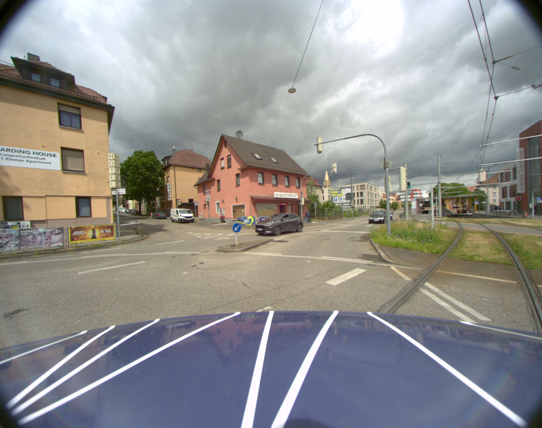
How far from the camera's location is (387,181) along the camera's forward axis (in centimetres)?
934

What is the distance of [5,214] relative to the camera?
9751 mm

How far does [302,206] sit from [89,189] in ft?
57.7

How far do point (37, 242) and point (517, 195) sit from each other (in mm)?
66327

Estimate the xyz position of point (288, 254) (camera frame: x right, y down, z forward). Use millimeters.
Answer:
(687, 1637, 8068)

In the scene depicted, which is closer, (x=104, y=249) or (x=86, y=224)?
(x=104, y=249)

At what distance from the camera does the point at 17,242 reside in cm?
782

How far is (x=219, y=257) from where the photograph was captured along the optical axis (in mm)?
7375

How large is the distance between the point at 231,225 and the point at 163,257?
563 inches

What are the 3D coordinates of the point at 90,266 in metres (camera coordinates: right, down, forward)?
(-6.13, 1.69, 6.40)

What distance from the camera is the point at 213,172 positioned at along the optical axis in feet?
84.9

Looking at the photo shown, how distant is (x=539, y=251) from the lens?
24.8 ft

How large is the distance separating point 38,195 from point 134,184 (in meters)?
33.2

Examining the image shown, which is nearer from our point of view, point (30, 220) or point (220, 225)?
point (30, 220)

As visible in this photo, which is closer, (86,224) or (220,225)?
(86,224)

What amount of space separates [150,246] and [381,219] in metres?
22.7

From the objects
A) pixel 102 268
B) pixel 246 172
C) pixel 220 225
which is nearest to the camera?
pixel 102 268

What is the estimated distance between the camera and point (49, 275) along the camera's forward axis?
5.45 metres

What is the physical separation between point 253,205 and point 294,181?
7.46 metres

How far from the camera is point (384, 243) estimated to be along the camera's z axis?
9228mm

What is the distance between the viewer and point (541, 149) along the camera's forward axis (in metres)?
32.8

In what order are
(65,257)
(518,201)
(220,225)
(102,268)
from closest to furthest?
(102,268) < (65,257) < (220,225) < (518,201)

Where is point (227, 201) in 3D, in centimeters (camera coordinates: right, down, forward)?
(-549, -186, 2355)
